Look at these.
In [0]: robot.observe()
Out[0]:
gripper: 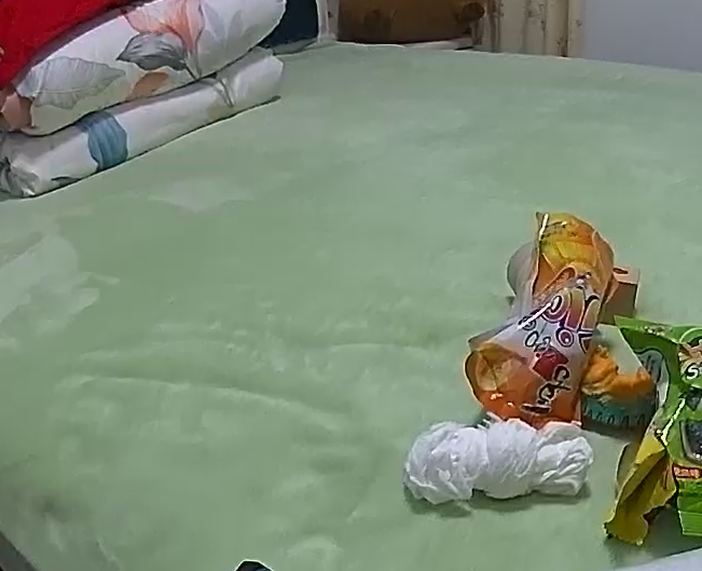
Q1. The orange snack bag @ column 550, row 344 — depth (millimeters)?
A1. 334 millimetres.

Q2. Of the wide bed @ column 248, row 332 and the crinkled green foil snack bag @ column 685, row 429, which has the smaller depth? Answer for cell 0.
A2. The crinkled green foil snack bag.

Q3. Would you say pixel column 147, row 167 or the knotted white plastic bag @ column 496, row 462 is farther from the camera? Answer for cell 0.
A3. Pixel column 147, row 167.

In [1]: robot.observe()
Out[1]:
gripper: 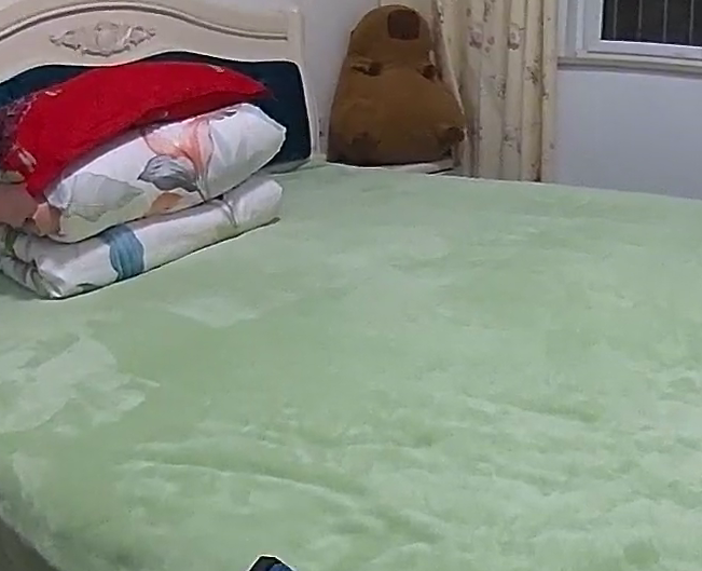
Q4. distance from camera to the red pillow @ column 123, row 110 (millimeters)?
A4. 1316 millimetres.

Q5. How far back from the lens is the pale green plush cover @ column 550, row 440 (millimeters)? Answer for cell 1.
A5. 555 millimetres.

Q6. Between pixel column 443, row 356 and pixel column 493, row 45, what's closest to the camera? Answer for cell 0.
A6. Pixel column 443, row 356.

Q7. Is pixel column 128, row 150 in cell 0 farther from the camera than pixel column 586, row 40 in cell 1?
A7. No.

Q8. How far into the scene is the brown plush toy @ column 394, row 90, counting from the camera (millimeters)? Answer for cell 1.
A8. 2571 millimetres.

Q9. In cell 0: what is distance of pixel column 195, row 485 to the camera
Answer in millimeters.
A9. 354 millimetres.

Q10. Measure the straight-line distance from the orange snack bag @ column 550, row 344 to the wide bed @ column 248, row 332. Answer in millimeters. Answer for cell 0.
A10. 248 millimetres.

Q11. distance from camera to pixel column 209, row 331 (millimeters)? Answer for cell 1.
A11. 946 millimetres.

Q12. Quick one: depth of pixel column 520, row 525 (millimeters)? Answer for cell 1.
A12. 443 millimetres.

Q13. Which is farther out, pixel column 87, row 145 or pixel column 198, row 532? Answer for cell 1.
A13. Pixel column 87, row 145.

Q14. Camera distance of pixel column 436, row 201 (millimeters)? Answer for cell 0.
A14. 724 millimetres.

